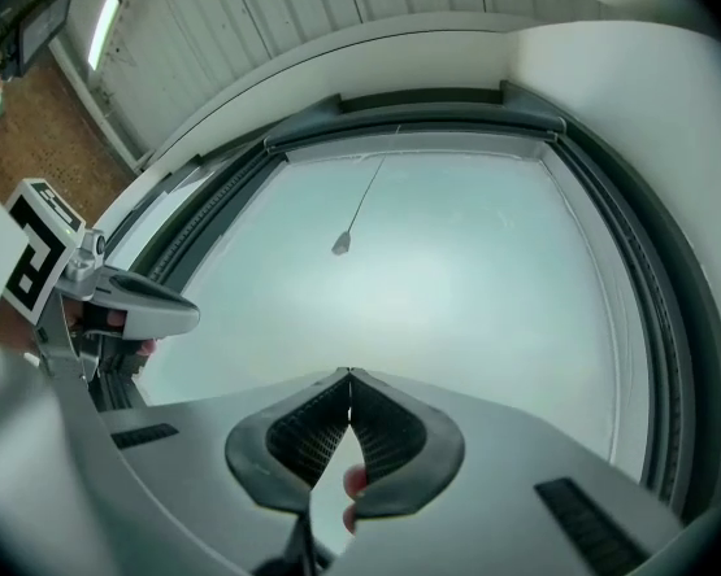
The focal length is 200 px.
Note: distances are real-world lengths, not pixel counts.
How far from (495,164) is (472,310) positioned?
38.5 centimetres

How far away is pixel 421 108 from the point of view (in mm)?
346

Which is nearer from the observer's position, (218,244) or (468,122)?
(468,122)

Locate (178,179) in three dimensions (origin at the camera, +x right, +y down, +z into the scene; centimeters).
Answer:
(-169.9, -99.4, 124.4)

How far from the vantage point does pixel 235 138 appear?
3.815 ft

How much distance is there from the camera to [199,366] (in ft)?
0.824

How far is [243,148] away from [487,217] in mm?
721

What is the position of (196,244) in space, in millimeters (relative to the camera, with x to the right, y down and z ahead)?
(-385, -98, 369)

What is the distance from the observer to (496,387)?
0.172 metres

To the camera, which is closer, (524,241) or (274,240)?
(524,241)

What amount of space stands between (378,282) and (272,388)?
0.194 metres

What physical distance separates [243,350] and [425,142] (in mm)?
589

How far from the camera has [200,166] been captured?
1355mm

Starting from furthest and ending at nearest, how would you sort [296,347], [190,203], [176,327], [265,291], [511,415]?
[190,203] > [265,291] > [296,347] > [511,415] > [176,327]

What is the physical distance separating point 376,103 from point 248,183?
87.4cm

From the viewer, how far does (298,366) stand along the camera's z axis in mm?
229

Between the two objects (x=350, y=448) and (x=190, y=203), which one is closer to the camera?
(x=350, y=448)

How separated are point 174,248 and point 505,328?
2.010 feet

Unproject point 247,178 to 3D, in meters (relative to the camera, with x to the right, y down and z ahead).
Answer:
(-0.320, -0.310, 0.456)

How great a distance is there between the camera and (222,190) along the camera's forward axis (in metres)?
0.413

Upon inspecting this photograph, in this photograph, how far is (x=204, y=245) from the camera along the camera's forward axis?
387mm

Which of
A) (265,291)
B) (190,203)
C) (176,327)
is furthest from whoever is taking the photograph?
(190,203)

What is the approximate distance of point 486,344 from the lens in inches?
7.76
